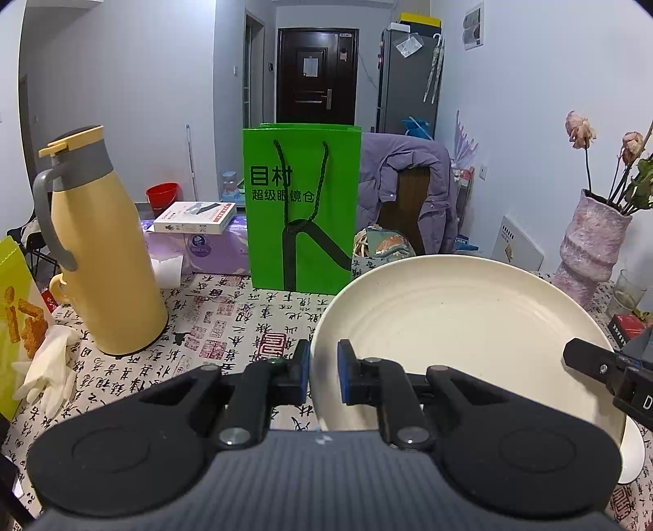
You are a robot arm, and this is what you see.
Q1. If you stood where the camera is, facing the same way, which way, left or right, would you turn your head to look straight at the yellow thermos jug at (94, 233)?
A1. left

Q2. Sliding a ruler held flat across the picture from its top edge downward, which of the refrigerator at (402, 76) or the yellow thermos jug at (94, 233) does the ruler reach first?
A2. the refrigerator

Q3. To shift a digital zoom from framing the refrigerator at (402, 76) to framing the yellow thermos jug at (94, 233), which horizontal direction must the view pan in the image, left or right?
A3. left

